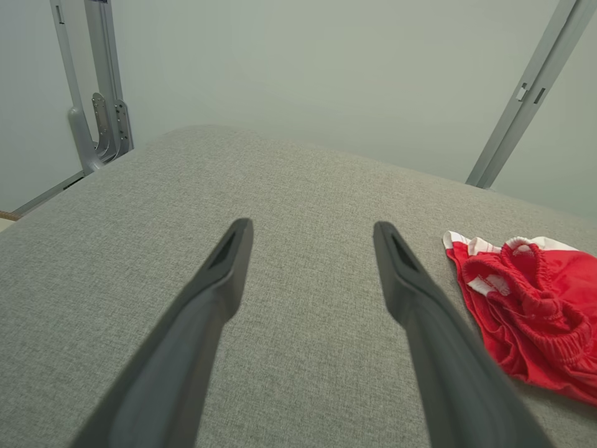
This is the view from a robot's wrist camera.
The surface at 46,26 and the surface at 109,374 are 688 mm apart.
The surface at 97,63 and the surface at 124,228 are 570 mm apart.
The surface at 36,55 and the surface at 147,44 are 194 mm apart.
